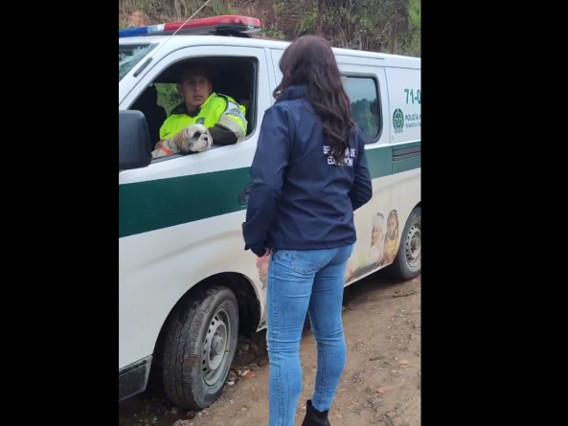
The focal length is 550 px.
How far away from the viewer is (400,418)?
128 inches

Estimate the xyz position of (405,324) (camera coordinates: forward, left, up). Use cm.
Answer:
(459, -100, -91)

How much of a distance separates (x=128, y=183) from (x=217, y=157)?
63 cm

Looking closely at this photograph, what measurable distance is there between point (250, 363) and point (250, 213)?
1842 millimetres

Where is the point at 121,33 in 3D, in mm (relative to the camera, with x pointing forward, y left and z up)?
(3594, 1076, 1185)

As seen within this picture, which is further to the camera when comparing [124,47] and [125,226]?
[124,47]

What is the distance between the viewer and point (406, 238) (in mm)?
5313

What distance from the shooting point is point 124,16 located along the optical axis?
8.92 metres

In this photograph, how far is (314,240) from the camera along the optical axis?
8.20 feet

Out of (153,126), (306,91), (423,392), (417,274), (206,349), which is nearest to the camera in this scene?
(423,392)

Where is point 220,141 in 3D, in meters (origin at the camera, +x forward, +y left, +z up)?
(3.13, 0.36, 0.41)

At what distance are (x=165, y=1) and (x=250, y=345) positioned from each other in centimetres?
742

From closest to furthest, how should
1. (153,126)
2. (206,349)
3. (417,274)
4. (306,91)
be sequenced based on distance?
(306,91) → (206,349) → (153,126) → (417,274)

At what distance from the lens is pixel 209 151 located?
2997 mm

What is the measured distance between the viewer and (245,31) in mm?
3551

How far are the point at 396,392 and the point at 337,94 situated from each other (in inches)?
79.2

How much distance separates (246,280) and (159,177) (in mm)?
985

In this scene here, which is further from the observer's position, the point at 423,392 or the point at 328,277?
the point at 328,277

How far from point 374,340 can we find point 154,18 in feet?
23.9

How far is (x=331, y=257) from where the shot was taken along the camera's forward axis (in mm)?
2598

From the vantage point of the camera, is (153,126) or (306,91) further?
(153,126)

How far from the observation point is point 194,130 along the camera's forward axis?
290cm

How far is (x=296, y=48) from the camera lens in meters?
2.55
